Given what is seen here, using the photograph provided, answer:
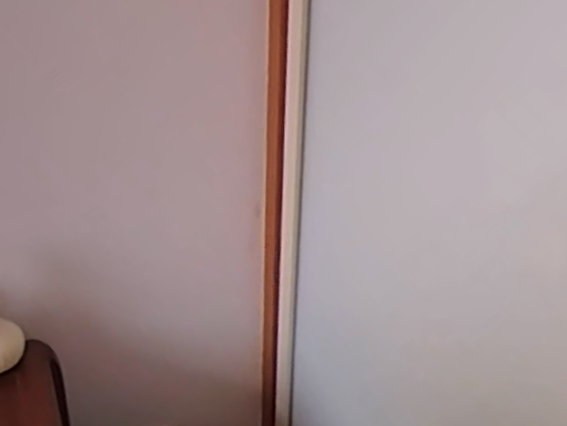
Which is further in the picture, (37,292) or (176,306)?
(176,306)

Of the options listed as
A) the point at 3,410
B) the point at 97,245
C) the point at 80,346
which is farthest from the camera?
the point at 80,346

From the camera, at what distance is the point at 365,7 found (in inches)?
31.07

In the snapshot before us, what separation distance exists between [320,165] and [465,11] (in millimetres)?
253

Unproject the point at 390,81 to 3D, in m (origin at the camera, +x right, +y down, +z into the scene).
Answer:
(0.132, -0.162, 0.841)

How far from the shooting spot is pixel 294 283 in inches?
39.00

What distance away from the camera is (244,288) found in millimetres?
1008

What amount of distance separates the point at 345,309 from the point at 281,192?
0.22 meters

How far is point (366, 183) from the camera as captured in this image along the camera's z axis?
35.94 inches

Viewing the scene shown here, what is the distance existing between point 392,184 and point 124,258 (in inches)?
15.00

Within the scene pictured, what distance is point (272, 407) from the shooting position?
1.09 m

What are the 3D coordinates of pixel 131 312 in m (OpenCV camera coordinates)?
(-0.224, 0.146, 0.950)

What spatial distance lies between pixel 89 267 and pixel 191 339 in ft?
0.78

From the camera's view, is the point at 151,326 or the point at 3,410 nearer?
the point at 3,410

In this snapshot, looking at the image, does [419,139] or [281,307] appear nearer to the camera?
[419,139]

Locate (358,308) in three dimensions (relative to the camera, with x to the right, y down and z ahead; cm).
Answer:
(11.5, 14.8, 100.7)

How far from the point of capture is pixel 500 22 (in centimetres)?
85.5

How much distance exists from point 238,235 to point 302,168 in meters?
0.14

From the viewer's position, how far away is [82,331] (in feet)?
3.10

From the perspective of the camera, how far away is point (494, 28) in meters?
0.84

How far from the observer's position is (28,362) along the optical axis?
77.4cm

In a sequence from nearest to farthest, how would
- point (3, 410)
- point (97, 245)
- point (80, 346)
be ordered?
1. point (3, 410)
2. point (97, 245)
3. point (80, 346)

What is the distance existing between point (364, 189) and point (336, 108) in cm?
12.7
